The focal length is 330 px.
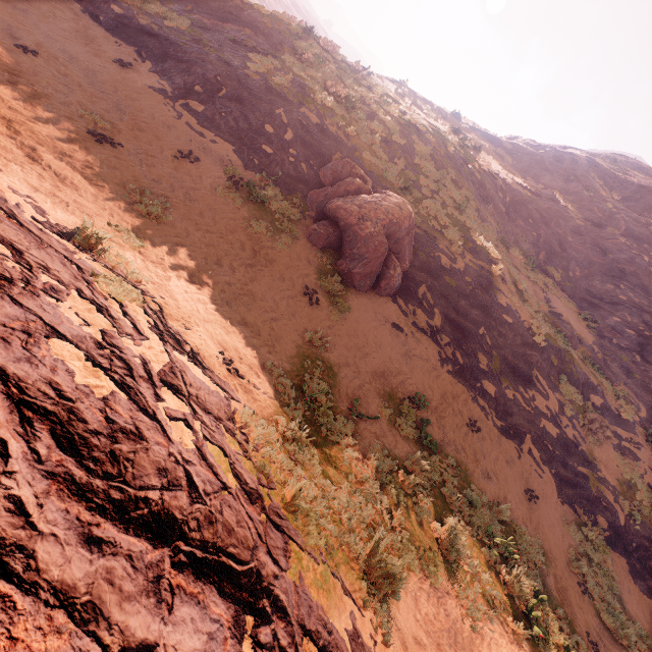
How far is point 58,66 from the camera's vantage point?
31.2ft

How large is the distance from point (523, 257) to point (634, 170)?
36.1 m

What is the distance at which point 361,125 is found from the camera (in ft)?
54.4

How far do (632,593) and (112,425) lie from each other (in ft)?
52.1

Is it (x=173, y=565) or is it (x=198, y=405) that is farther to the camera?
(x=198, y=405)

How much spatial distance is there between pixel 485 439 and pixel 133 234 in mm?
11583

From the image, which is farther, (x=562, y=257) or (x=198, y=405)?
(x=562, y=257)

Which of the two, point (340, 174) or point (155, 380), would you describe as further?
point (340, 174)

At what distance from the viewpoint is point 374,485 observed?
235 inches

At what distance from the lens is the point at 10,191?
15.3 ft

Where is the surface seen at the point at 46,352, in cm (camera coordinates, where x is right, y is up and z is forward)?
(-203, -20, 237)

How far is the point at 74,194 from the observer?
247 inches

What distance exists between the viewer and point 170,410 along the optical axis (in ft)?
10.6

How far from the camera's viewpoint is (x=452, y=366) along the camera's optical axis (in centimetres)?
1195

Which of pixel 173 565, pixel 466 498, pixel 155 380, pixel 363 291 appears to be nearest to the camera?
pixel 173 565

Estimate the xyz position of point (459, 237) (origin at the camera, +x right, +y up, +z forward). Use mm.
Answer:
(6463, 4251, 15727)

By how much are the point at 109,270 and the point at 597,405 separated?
63.0 feet

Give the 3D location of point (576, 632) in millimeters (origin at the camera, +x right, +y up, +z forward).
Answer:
(5781, -7076, 7535)

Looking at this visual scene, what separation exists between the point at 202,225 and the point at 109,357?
6.65 metres

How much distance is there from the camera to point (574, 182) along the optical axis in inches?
1138

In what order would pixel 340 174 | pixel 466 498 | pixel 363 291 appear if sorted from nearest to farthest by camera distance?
pixel 466 498 → pixel 363 291 → pixel 340 174

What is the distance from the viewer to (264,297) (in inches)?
332

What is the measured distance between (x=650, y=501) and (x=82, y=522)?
18.8 metres
